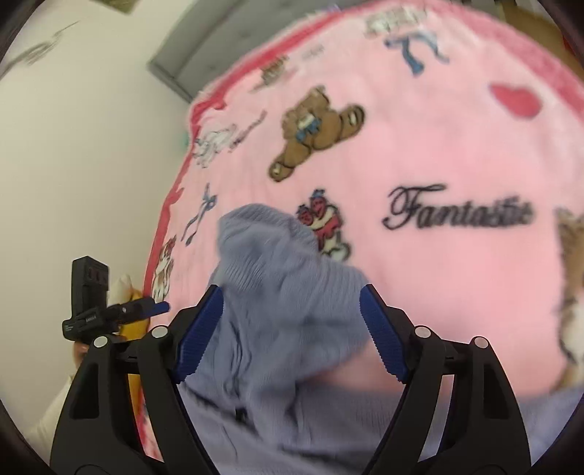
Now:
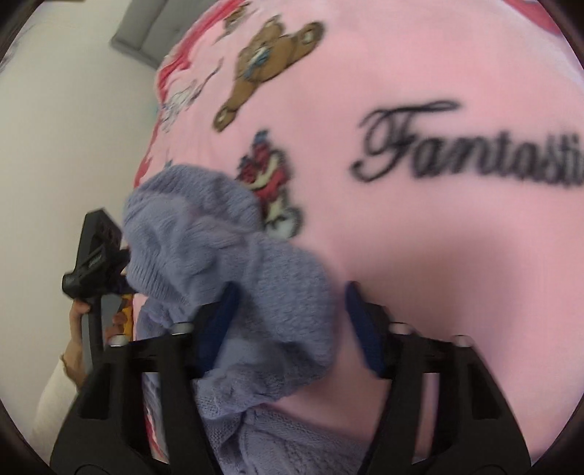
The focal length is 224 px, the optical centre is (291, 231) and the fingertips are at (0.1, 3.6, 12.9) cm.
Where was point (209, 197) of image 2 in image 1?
[287, 230]
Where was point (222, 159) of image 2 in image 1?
[281, 204]
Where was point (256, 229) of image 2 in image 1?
[318, 254]
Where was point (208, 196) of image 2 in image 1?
[286, 229]
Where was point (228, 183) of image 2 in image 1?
[296, 223]
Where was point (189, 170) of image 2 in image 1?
[268, 208]
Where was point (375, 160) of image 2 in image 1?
[396, 217]
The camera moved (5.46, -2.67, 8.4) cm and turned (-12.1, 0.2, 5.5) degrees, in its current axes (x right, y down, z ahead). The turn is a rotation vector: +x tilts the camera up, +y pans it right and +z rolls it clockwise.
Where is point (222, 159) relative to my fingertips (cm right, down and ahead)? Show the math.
Match in image 1: (281, 204)
Lens distortion: too large to triangulate
Depth by eye ≈ 23.8 cm
Right of the camera ≈ -7.9 cm
Down from the camera ≈ -8.3 cm
From the fingertips = (right, down, depth) - fingertips = (-7.9, -8.3, 23.8) - (0.1, 3.6, 12.9) = (-8.0, -11.9, 10.9) cm
Is that point where the fingertips would close? no
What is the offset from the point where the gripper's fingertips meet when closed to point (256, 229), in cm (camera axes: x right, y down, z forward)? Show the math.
Match in image 1: (318, 254)
Lens distortion: small
With the camera's turn undone = (318, 254) rotated by (12.1, -0.2, -5.5) degrees = (317, 204)
Disparity in x = 317 - 256 = 61 px
Pixels from centre = 317 - 291 = 26 px
Depth = (focal length × move right - pixels from centre × move ahead) / disparity = (224 × 5.46 - 26 × 8.4) / 61 = (1223.04 - 218.4) / 61 = 1004.64 / 61 = 16.5 cm
Right of the camera = (x - centre x) × depth / focal length = (256 - 291) × 16.5 / 224 = -2.6 cm
Down from the camera = (y - centre y) × depth / focal length = (229 - 231) × 16.5 / 224 = -0.1 cm
From the fingertips = (right, down, depth) - fingertips = (-2.6, -0.1, 16.5) - (0.1, 3.6, 12.9) = (-2.7, -3.7, 3.6) cm
Is that point where the fingertips would close? no
